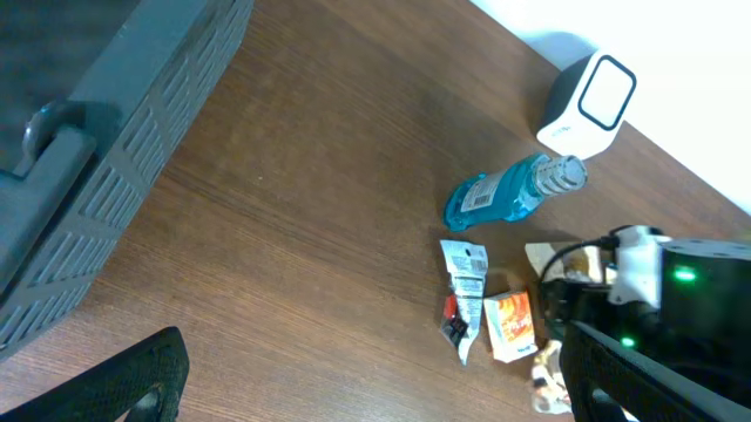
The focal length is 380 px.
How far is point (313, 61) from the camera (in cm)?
43.7
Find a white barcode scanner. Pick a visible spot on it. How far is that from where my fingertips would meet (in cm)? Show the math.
Where the fingertips would meet: pixel (372, 346), depth ≈ 9.5 cm
White barcode scanner: pixel (593, 88), depth ≈ 49.7 cm
Forward = object depth − fingertip depth = 49.7 − 9.5 = 40.2 cm
Right of the fingertips ≈ 28.6 cm
Down from the fingertips ≈ -19.6 cm
Distance = √(forward² + right² + down²) = √(40.2² + 28.6² + (-19.6)²) = 53.1 cm
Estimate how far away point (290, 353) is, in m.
0.382
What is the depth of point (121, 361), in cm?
7.4
